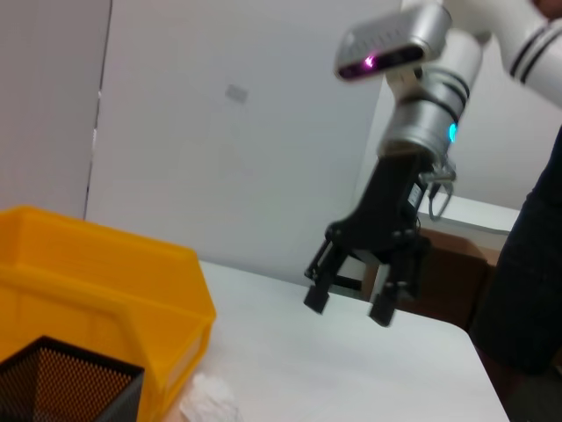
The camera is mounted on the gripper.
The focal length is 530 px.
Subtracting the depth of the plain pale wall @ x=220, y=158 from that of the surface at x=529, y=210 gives 0.402 m.
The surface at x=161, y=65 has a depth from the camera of 0.782 m.
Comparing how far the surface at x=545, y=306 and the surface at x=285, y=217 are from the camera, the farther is the surface at x=545, y=306.
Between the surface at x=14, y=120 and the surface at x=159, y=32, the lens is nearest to the surface at x=14, y=120.
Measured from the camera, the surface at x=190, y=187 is 0.824 m away.
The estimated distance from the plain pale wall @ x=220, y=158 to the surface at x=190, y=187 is 0.066 m.
